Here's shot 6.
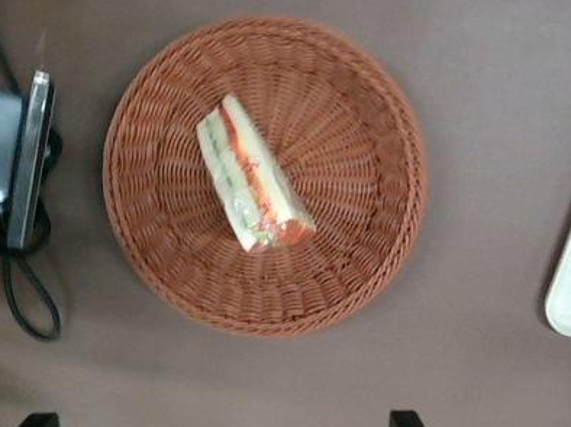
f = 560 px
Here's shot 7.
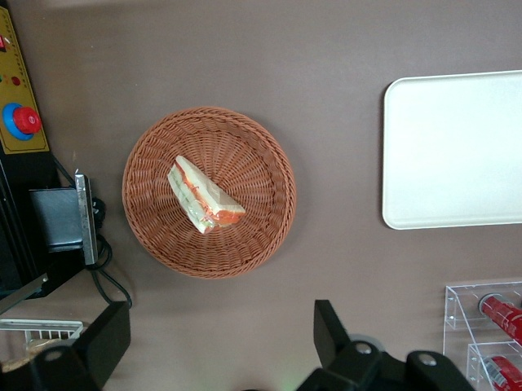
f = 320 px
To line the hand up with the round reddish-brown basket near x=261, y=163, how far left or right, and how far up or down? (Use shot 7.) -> Move 1.1 centimetres right and 5.0 centimetres up to align with the round reddish-brown basket near x=261, y=163.
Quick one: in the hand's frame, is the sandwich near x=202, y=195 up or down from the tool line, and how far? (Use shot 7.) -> You need 0.6 centimetres up.
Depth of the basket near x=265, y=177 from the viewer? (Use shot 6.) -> Around 45.7 centimetres.
